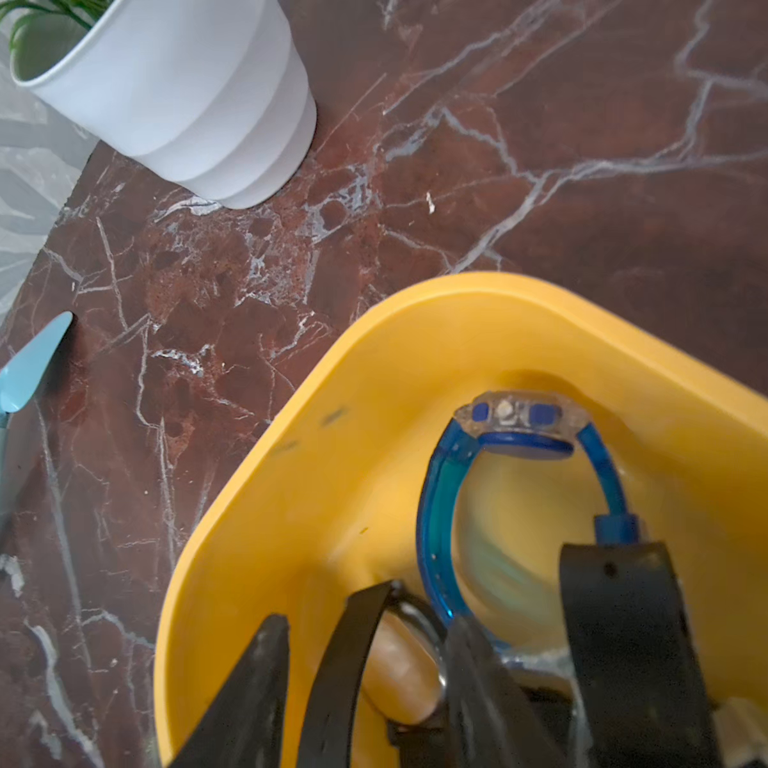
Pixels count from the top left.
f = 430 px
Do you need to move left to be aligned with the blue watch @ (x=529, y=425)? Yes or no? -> No
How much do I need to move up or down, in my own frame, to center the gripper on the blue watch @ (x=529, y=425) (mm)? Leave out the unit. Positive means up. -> 22
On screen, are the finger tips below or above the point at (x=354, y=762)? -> Above
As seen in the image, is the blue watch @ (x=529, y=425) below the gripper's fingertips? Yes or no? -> No
